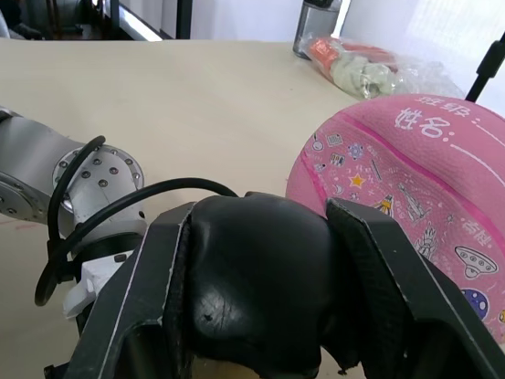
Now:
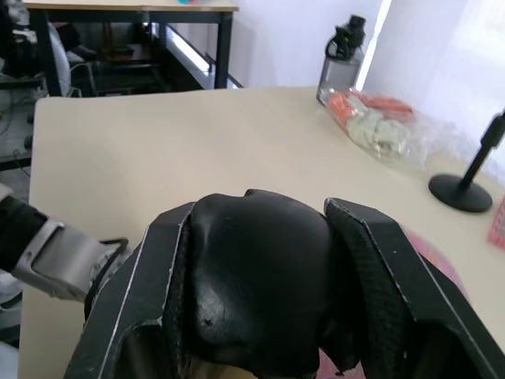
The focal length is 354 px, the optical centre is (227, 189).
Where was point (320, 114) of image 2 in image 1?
[298, 65]
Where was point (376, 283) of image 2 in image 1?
on the gripper
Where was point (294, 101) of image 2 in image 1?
[270, 53]
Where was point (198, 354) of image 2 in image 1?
on the gripper
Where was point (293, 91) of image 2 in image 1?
[267, 44]
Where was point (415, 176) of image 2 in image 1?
hidden
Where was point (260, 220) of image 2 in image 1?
on the gripper
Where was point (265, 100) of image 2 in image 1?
[239, 51]
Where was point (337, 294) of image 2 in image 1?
on the gripper
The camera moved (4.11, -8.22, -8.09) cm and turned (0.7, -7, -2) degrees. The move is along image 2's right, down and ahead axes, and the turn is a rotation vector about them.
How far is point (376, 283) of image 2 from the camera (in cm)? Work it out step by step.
Match in image 1: it moves with the camera, so can't triangulate
Depth by eye ≈ 6.5 cm
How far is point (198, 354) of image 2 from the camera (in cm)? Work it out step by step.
Match in image 1: it moves with the camera, so can't triangulate
Depth by eye ≈ 6.6 cm
